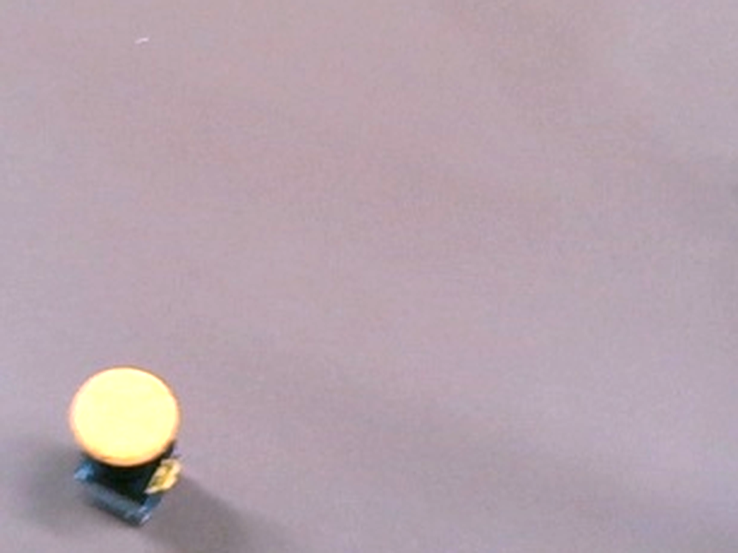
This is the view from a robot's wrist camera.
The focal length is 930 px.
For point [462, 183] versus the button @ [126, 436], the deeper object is point [462, 183].
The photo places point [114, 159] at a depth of fifty centimetres.
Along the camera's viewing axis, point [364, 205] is fifty-one centimetres out.
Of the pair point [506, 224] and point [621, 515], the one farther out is point [506, 224].
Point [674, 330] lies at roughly fifty-one centimetres from the camera.
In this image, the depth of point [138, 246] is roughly forty-seven centimetres.
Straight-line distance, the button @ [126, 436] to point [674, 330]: thirty-one centimetres.
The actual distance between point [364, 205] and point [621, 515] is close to twenty centimetres.
